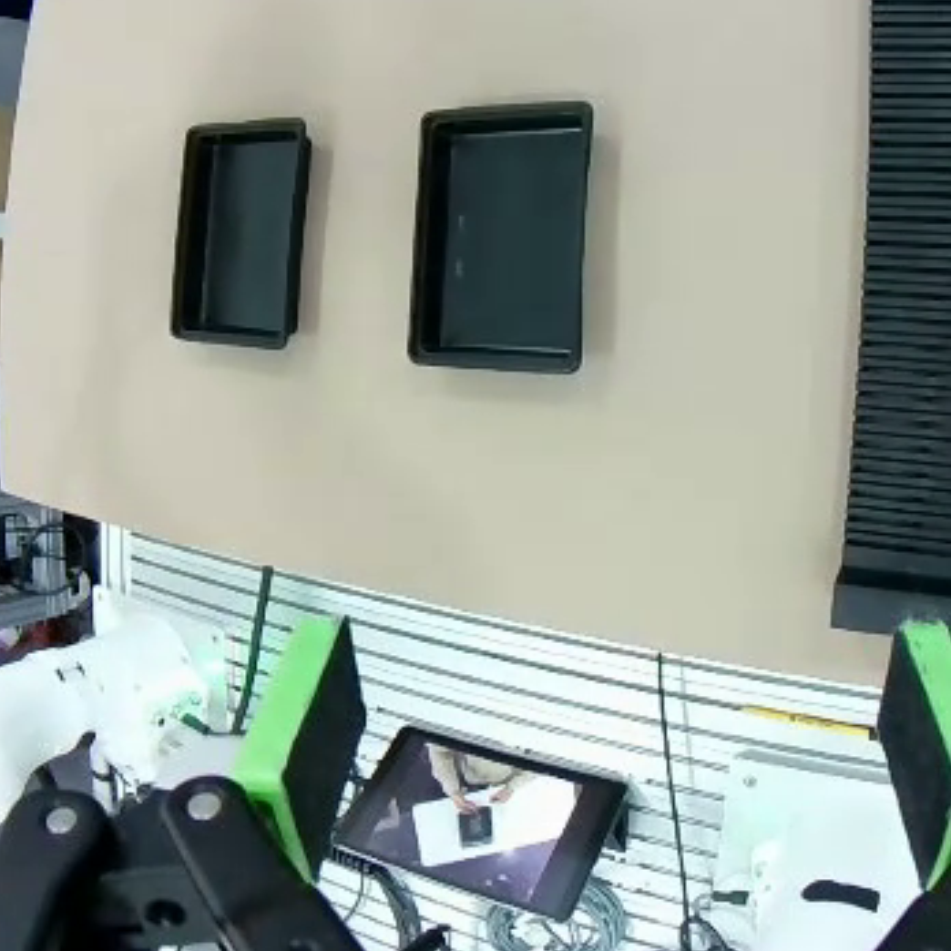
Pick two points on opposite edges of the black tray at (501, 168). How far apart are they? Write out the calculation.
Physical span ≈ 12.7 cm
Edges: (417, 231), (584, 239)
Span in the image = √((584 - 417)² + (239 - 231)²) = 167 px
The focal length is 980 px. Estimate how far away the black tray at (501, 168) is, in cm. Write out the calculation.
Distance = focal length × physical span / span in the image = 980 × 12.7 / 167 = 74.5 cm
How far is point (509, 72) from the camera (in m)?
0.711
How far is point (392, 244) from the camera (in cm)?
75.6
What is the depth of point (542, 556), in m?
0.714
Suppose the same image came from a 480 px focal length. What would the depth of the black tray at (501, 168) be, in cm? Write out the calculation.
Distance = focal length × physical span / span in the image = 480 × 12.7 / 167 = 36.5 cm
